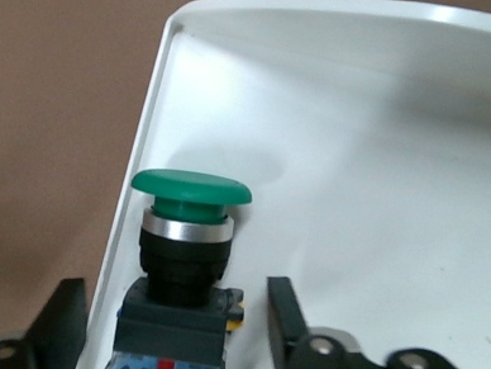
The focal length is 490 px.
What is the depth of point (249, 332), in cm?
18.6
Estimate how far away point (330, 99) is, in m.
0.194
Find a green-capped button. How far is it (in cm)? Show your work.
Position in the image: (191, 197)
Edge pixels: (137, 189), (238, 204)
Apparent size = √((238 - 137)² + (204 - 189)²) = 102 px
Physical size ≈ 3.1 cm
Depth = focal length × physical size / apparent size = 490 × 3.1 / 102 = 14.9 cm
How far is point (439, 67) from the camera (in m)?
0.161
